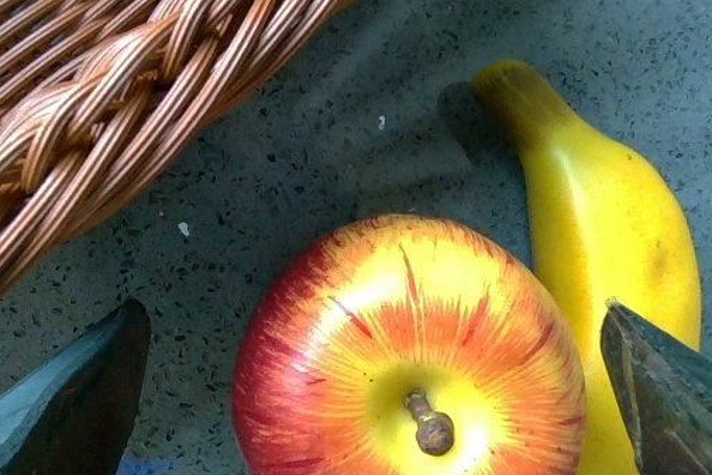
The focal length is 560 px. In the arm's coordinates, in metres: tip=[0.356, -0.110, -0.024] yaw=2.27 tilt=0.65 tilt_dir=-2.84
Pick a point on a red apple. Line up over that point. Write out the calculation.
Red apple: at (403, 317)
Going straight down, the gripper lands at: (369, 319)
Offset right in the image ≈ 0.005 m
Offset up in the image ≈ 0.000 m
Image right, in the arm's axes = (cos(yaw), sin(yaw)) = (cos(2.27), sin(2.27)) = (-0.644, 0.765)
Image up, in the arm's axes = (-sin(yaw), cos(yaw)) = (-0.765, -0.644)
Move = offset right · image right + offset up · image up = 0.005 · (-0.644, 0.765) + 0.000 · (-0.765, -0.644) = (-0.003, 0.004) m
Goal = tip + move = (0.356, -0.110) + (-0.003, 0.004) = (0.353, -0.106) m
Distance to move = √((-0.003)² + 0.004²) = 0.005 m
Already lined up (within 0.02 m)? 0.005 < 0.02, so yes
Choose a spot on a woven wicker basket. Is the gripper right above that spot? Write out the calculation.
Woven wicker basket: at (75, 10)
Going straight down, the gripper lands at: (369, 319)
Offset right in the image ≈ -0.058 m
Offset up in the image ≈ 0.067 m
Image right, in the arm's axes = (cos(yaw), sin(yaw)) = (cos(2.27), sin(2.27)) = (-0.644, 0.765)
Image up, in the arm's axes = (-sin(yaw), cos(yaw)) = (-0.765, -0.644)
Move = offset right · image right + offset up · image up = -0.058 · (-0.644, 0.765) + 0.067 · (-0.765, -0.644) = (-0.014, -0.088) m
Goal = tip + move = (0.356, -0.110) + (-0.014, -0.088) = (0.342, -0.198) m
Distance to move = √((-0.014)² + (-0.088)²) = 0.089 m
Lined up (within 0.02 m)? 0.089 ≥ 0.02, so no
